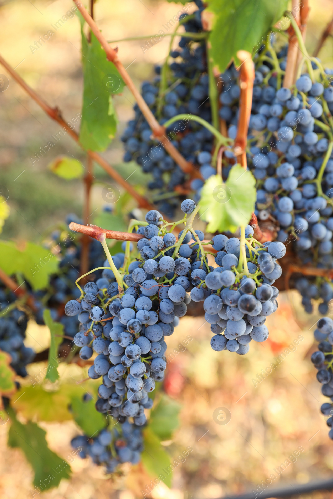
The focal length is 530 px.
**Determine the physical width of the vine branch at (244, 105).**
8 mm.

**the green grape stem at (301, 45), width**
4 mm.

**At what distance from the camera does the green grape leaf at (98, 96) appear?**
452 mm.

